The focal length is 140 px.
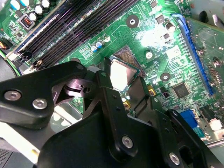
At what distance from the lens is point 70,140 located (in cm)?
6.2

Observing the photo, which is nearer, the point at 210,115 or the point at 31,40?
the point at 31,40

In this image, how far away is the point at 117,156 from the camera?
0.063m

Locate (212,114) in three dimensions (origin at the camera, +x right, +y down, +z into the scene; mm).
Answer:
(127, 40, 173)

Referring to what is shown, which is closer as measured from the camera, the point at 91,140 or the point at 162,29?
the point at 91,140

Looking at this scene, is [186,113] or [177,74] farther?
[186,113]

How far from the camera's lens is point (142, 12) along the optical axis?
0.126m

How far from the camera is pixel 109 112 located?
7.8 centimetres

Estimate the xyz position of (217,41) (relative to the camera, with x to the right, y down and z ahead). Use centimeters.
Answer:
(6.5, -2.5, 8.3)

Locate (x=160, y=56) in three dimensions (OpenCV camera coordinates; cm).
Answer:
(5.3, -2.8, 14.9)

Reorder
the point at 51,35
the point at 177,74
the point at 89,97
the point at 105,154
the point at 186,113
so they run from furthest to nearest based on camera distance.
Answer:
the point at 186,113, the point at 177,74, the point at 51,35, the point at 89,97, the point at 105,154

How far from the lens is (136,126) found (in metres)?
0.087

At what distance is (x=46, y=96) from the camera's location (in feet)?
0.239

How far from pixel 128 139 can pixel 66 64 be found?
0.226 feet

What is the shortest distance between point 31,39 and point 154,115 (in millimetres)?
123

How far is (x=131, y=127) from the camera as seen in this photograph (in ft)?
0.249

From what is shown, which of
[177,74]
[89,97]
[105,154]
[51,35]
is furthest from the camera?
[177,74]

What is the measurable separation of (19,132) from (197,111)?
20.9 centimetres

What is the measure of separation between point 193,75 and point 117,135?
137mm

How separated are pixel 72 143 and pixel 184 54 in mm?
140

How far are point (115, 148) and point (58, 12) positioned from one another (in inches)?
4.16

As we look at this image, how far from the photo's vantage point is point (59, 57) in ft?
0.494

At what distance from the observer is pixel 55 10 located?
9.7 cm
